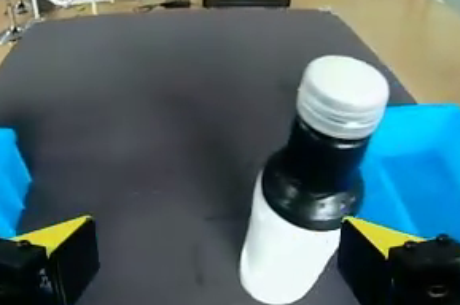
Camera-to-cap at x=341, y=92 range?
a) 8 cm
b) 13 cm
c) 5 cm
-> b
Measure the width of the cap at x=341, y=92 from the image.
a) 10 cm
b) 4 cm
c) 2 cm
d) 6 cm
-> b
